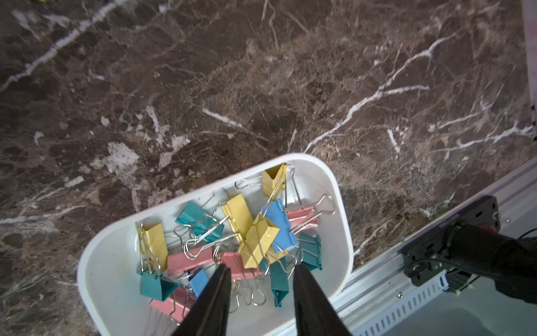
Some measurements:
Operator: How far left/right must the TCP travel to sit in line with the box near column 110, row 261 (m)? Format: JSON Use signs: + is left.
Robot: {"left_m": 0.145}
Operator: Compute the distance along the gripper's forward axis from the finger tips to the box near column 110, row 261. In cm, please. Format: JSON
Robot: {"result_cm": 6.1}
